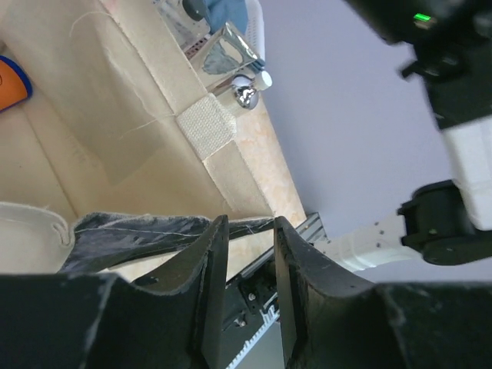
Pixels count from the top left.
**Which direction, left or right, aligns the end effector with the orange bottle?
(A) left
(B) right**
A

